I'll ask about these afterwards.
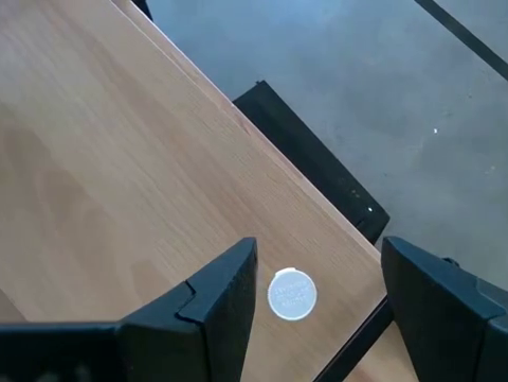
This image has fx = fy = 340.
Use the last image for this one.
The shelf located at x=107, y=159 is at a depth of 0.9 feet.
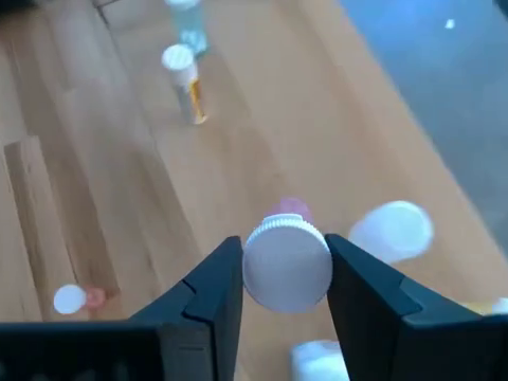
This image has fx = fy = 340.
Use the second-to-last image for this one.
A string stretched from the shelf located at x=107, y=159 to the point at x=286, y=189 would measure 0.5 feet.
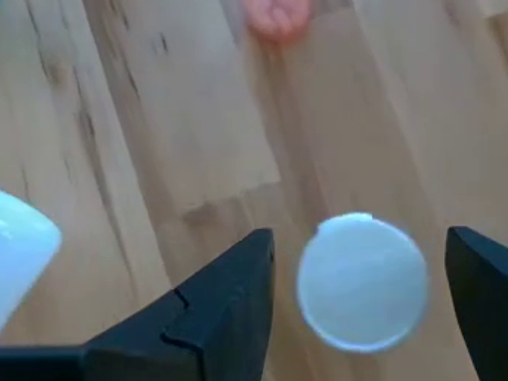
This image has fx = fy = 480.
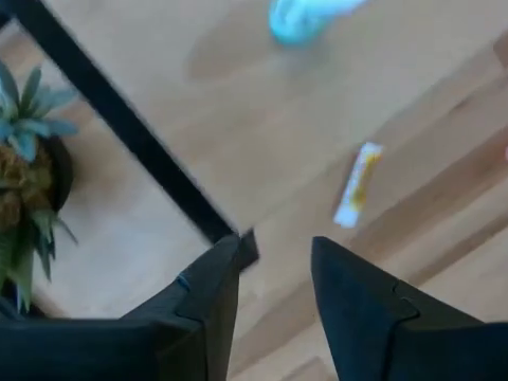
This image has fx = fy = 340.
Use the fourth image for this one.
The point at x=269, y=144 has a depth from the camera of 0.5 feet.
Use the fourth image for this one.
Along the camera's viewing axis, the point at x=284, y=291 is 1.1 feet out.
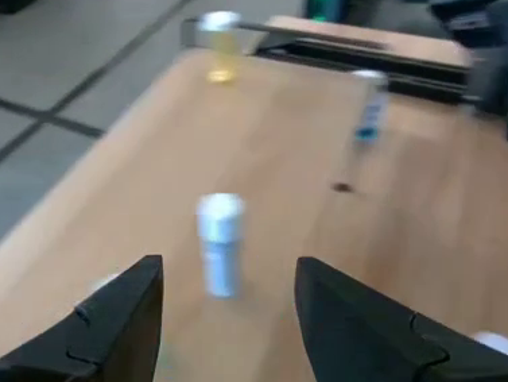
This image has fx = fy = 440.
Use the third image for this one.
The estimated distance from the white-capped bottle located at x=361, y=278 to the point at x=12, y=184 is 0.4 feet.
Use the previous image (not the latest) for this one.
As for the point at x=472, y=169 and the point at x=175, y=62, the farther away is the point at x=472, y=169.
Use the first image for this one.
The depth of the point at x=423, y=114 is 4.4 feet.
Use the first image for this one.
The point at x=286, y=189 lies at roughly 0.9 feet from the camera.
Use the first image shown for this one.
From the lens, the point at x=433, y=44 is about 4.7 feet away.
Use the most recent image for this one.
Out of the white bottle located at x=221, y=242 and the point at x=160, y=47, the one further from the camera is the point at x=160, y=47.
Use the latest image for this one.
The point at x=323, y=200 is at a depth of 1.0 feet.
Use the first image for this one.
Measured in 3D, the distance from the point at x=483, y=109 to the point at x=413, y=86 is 1.1 feet.
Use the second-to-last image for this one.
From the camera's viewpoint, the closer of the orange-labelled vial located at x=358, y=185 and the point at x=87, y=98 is the point at x=87, y=98.
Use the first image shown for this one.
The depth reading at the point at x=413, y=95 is 4.5 feet.
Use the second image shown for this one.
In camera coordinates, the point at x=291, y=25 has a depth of 1.0 feet.
